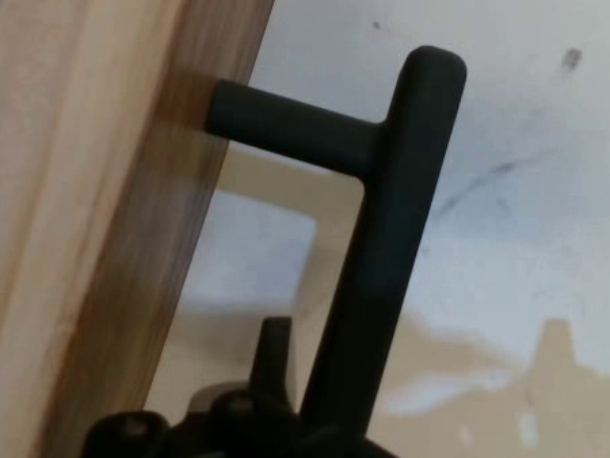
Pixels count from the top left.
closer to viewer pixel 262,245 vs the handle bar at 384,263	handle bar at 384,263
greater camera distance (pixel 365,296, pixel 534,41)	pixel 534,41
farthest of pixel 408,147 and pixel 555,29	pixel 555,29
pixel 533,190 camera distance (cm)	25.3
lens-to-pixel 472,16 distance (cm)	25.9
